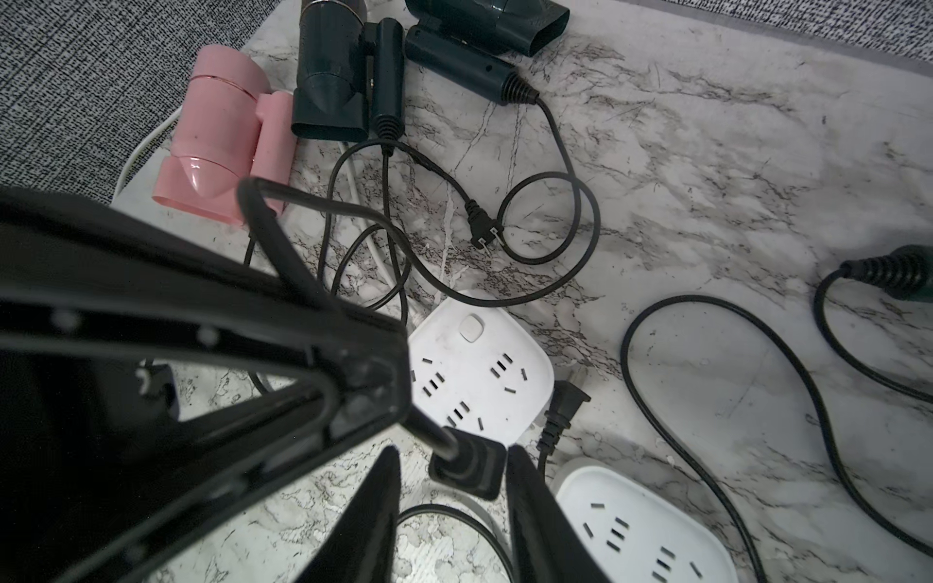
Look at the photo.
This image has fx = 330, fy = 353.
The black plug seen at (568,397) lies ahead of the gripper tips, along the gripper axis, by 9.9 cm.
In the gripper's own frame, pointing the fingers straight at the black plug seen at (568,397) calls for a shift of 7.4 cm right and 7.1 cm down.
